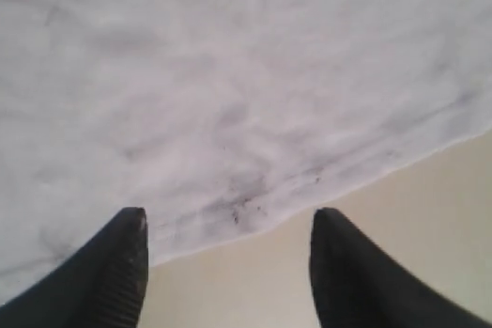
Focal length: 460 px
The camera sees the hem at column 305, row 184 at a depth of 26.1 centimeters.
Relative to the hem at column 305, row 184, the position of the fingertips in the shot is lower.
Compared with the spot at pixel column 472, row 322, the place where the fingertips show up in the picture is higher.
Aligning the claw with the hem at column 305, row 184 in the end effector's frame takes 4.3 centimeters to the right and 5.5 centimeters down.
